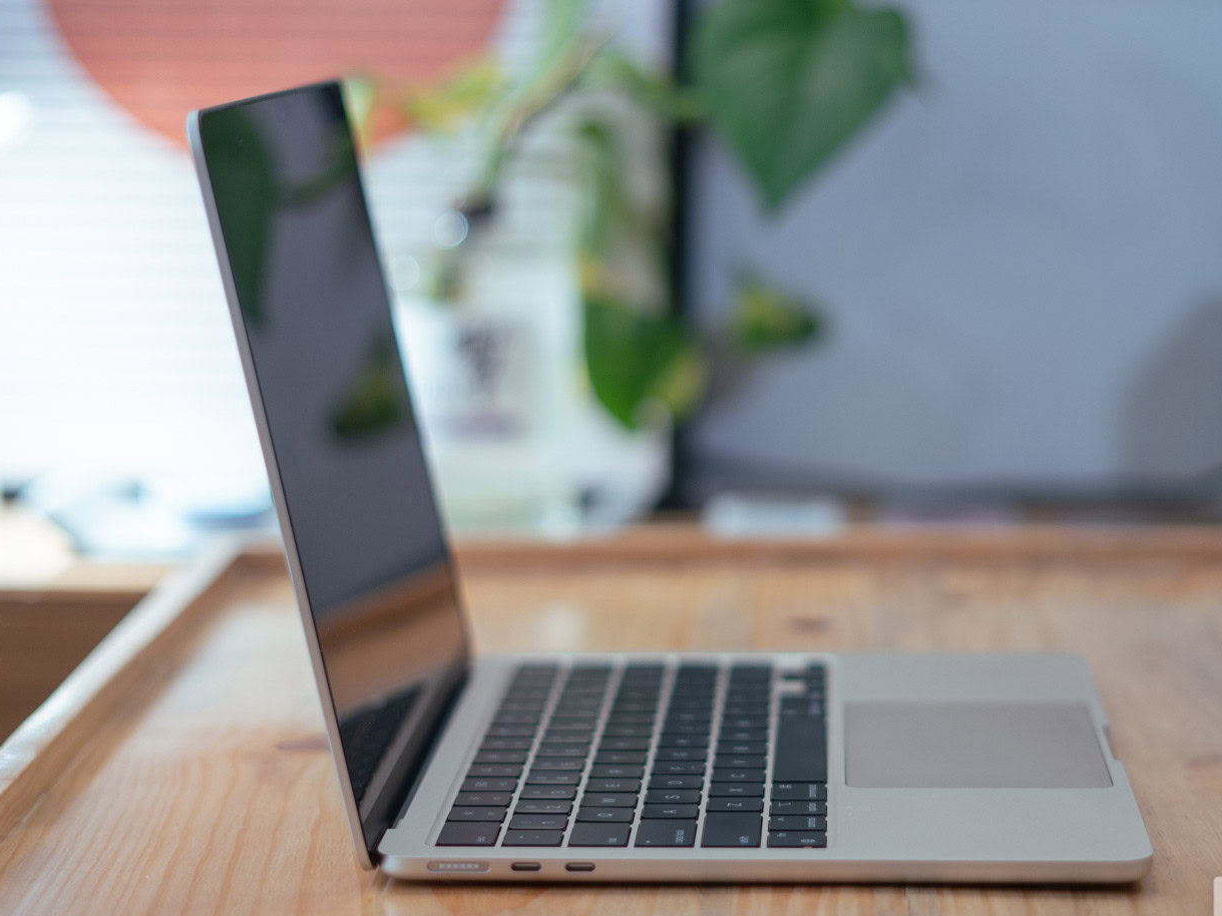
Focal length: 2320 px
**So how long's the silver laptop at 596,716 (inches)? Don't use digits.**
fourteen inches

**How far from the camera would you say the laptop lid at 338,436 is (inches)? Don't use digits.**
twenty-eight inches

